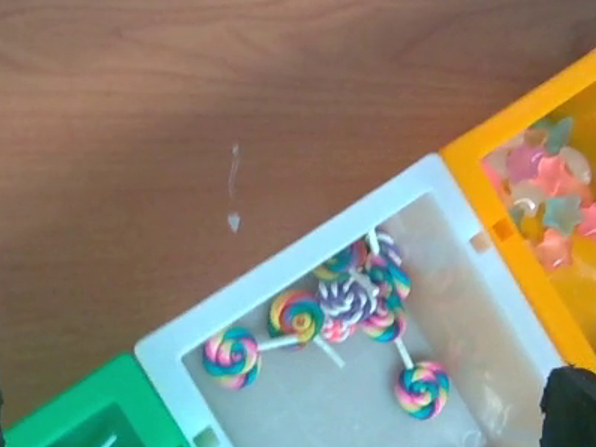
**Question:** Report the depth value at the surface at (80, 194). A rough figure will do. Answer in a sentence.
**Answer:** From the lens, the surface at (80, 194) is about 245 millimetres away.

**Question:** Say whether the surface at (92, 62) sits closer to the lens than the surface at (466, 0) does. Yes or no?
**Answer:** yes

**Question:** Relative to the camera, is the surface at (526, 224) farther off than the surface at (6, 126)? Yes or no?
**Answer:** yes

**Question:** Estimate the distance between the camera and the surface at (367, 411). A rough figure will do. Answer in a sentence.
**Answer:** Along the camera's viewing axis, the surface at (367, 411) is 269 millimetres out.

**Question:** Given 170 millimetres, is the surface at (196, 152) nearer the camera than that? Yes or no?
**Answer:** no

